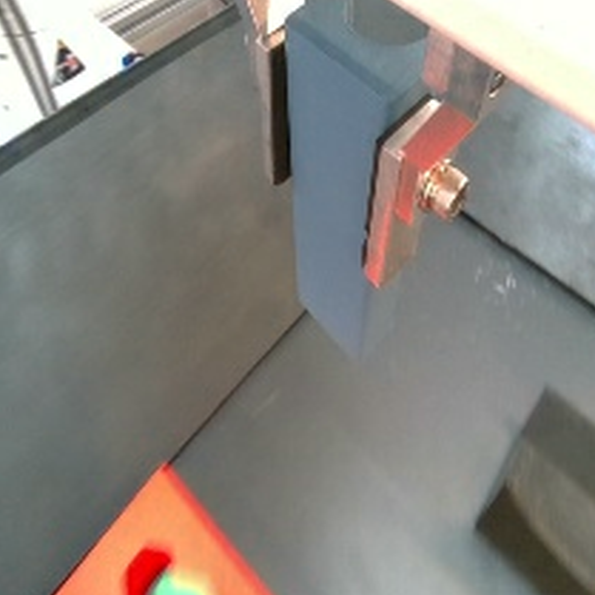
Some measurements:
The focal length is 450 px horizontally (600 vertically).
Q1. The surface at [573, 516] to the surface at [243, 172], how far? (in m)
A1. Around 0.351 metres.

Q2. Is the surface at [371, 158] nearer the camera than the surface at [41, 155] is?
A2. Yes.

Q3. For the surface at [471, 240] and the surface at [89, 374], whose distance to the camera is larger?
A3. The surface at [471, 240].

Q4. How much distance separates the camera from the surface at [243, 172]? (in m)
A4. Around 0.409 metres.

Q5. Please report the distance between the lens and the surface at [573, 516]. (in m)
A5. Around 0.347 metres.

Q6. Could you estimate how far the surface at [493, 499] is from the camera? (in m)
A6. Around 0.353 metres.

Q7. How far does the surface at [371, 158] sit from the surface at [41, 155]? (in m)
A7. Around 0.293 metres.

